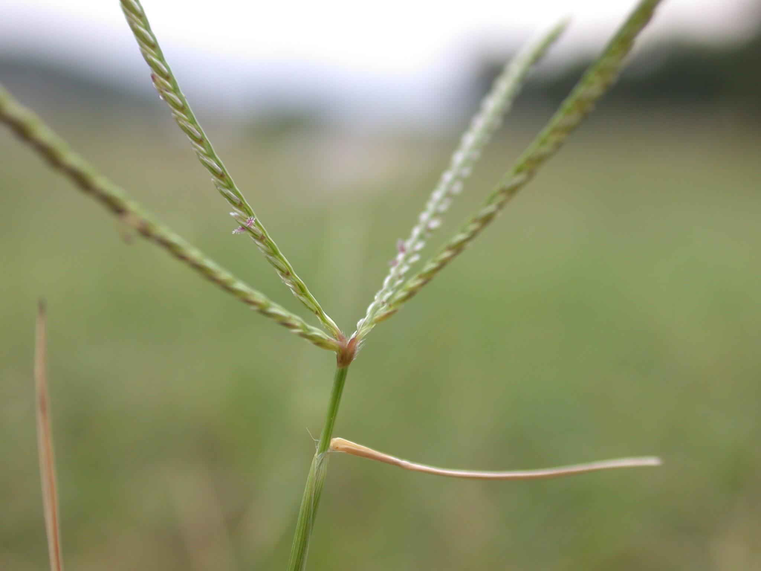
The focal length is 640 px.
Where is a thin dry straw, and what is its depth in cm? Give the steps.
Position in the image: (490, 474)
Endpoints: (330, 449), (659, 465)
Size in pixels = √((659 − 330)² + (465 − 449)²) = 329 px
True size ≈ 2.8 cm
Distance = focal length × true size ÷ size in pixels = 640 × 2.8 ÷ 329 = 5.4 cm
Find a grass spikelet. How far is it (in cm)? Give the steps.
Position in the image: (460, 166)
Endpoints: (358, 335), (565, 20)
Size in pixels = √((565 − 358)² + (335 − 20)²) = 377 px
True size ≈ 3.5 cm
Distance = focal length × true size ÷ size in pixels = 640 × 3.5 ÷ 377 = 5.9 cm
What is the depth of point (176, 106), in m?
0.04
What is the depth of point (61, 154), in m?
0.04
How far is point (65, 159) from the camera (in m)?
0.04
